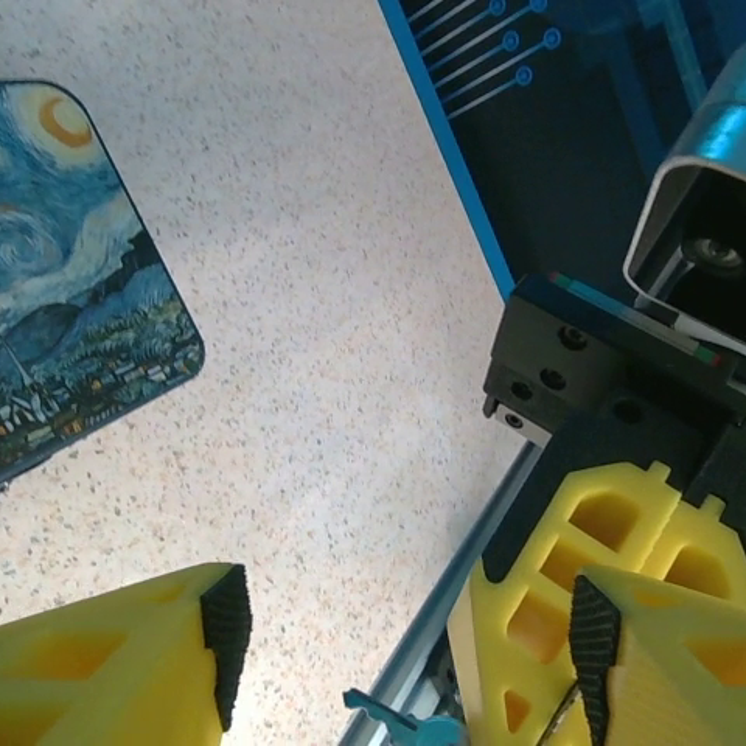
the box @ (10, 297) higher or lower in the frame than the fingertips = higher
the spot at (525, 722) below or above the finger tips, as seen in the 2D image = below
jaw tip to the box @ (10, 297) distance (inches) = 7.2
